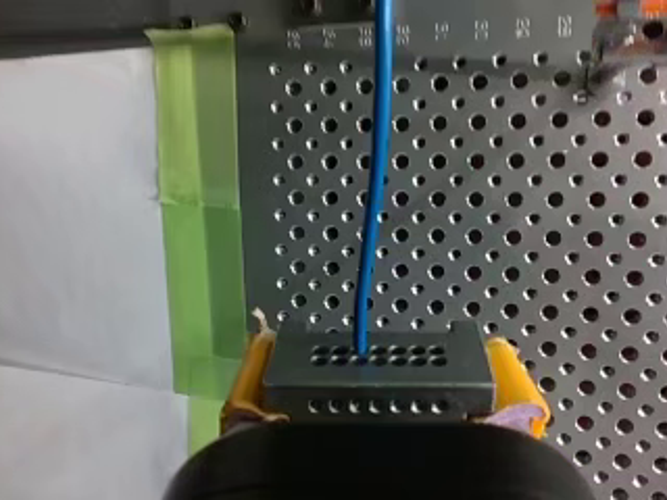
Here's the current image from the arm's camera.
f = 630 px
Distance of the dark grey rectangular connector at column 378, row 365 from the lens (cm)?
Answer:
11.0 cm
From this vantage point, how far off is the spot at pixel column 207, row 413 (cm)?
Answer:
39.4 cm
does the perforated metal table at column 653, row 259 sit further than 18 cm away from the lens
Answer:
yes
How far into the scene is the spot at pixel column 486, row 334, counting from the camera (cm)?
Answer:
33.8 cm
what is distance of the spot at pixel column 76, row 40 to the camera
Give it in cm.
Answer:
38.8 cm
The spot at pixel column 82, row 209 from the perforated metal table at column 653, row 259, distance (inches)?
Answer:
13.0 in
